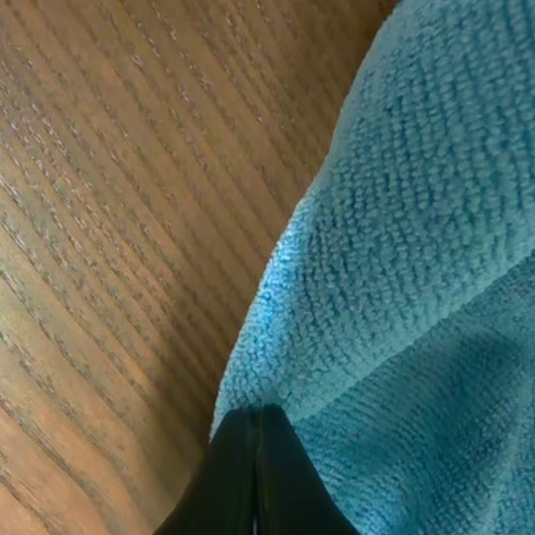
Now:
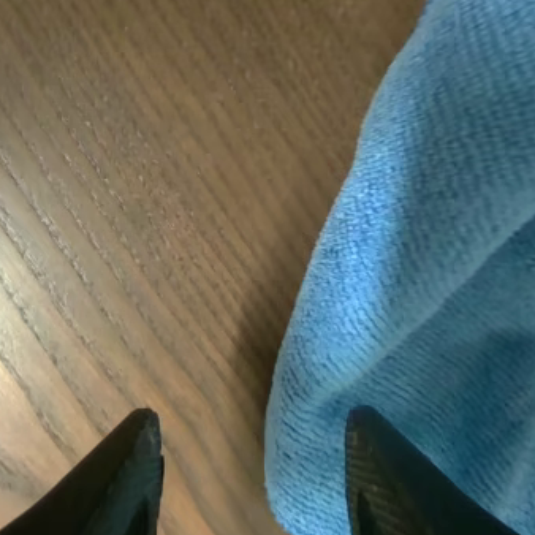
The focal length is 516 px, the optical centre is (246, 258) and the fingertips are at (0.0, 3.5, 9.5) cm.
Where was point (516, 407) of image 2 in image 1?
[492, 423]
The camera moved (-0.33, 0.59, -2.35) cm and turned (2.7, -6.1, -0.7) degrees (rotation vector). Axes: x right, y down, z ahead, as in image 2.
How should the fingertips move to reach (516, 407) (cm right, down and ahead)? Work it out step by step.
Same point in image 1: (492, 423)
Lens distortion: small
Corrected for the turn = (492, 423) rotated by (-2.7, 6.1, 0.7) degrees = (566, 465)
Parallax in y = 465 − 407 = 58 px
Pixels from centre = 465 − 258 = 207 px
Depth = (focal length × move down − pixels from centre × move ahead) ÷ parallax = (516 × 0.59 − 207 × (-2.35)) ÷ 58 = (304.44 − (-486.45)) ÷ 58 = 790.89 ÷ 58 = 13.6 cm
Right of the camera = (x − centre x) × depth ÷ focal length = (516 − 246) × 13.6 ÷ 516 = 7.1 cm
Down from the camera = (y − centre y) × depth ÷ focal length = (407 − 258) × 13.6 ÷ 516 = 3.9 cm
Offset = (right, down, depth) − fingertips = (7.1, 3.9, 13.6) − (0.0, 3.5, 9.5) = (7.1, 0.4, 4.1) cm
Between the fingers? no
